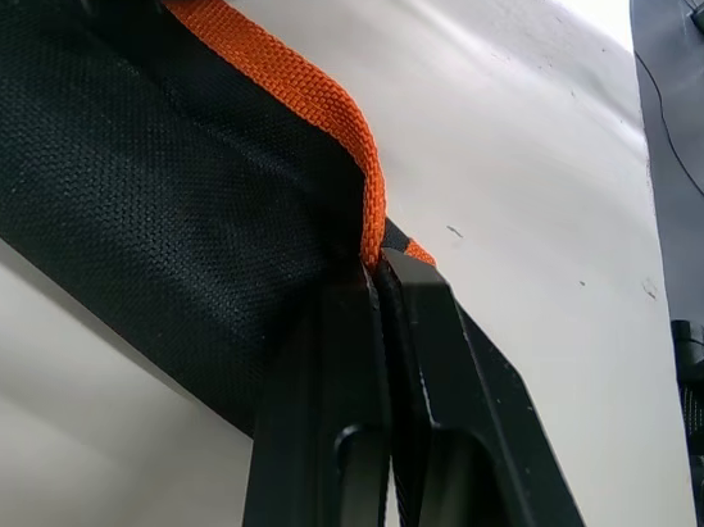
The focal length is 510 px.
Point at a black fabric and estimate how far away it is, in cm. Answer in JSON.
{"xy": [126, 160], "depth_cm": 9.0}
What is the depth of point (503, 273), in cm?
15.4
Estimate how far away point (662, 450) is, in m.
0.15
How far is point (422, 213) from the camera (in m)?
0.15
